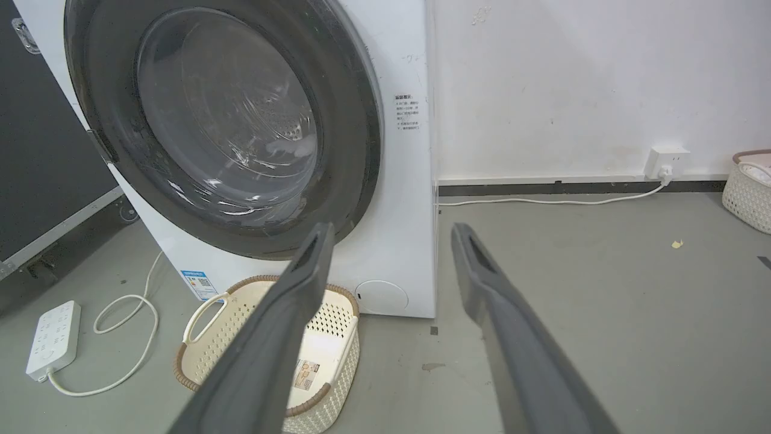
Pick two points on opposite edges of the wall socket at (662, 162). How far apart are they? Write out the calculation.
Physical span ≈ 11.2 cm
Endpoints: (647, 162), (688, 162)
Apparent span = 688 - 647 = 41 px
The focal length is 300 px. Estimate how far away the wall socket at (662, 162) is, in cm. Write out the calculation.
Distance = focal length * physical span / apparent span = 300 * 11.2 / 41 = 82.0 cm
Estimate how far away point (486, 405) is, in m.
0.51
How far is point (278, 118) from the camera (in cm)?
45.6
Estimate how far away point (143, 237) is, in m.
1.11
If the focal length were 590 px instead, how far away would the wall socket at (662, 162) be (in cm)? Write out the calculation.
Distance = focal length * physical span / apparent span = 590 * 11.2 / 41 = 161.2 cm
